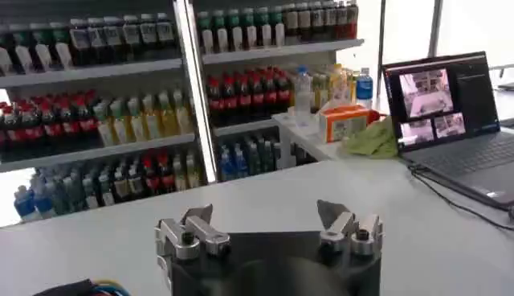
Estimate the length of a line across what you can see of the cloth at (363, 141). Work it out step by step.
Actual size ≈ 14.0 cm
Edges: (342, 146), (394, 136)
Size in pixels = √((394 - 342)² + (146 - 136)²) = 53 px
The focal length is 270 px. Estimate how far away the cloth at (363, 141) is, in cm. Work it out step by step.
Depth = focal length × actual size / size in pixels = 270 × 14.0 / 53 = 71.3 cm
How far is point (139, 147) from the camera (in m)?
1.290
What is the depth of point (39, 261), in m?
0.452
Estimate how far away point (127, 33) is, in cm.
117.9
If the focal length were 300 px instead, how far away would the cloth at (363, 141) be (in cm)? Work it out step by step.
Depth = focal length × actual size / size in pixels = 300 × 14.0 / 53 = 79.2 cm
